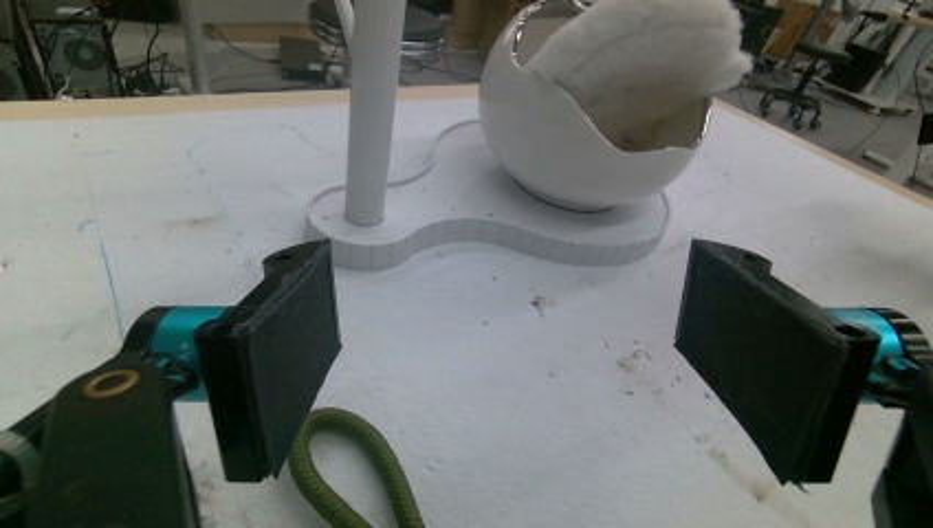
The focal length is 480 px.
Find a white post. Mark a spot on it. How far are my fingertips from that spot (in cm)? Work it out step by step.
Where the fingertips would meet: pixel (510, 291), depth ≈ 11.2 cm
White post: pixel (364, 86), depth ≈ 20.1 cm
Ahead = object depth − fingertip depth = 20.1 − 11.2 = 8.9 cm
Right of the fingertips ≈ -5.3 cm
Down from the fingertips ≈ -8.1 cm
Total distance = √(ahead² + right² + down²) = √(8.9² + (-5.3)² + (-8.1)²) = 13.1 cm
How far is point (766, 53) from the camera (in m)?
3.755
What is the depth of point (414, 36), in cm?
103.5
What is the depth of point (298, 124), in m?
0.338
